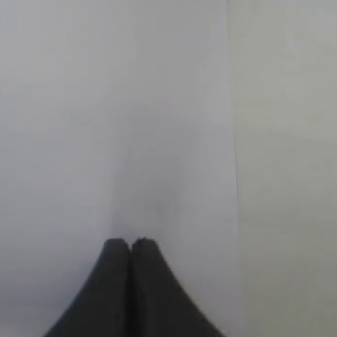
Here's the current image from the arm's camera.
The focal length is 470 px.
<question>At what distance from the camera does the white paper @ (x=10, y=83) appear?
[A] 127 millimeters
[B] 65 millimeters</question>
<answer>A</answer>
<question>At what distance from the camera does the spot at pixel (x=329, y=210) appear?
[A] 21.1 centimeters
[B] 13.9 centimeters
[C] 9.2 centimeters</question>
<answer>B</answer>
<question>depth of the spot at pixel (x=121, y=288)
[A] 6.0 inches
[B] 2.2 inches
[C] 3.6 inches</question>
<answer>C</answer>
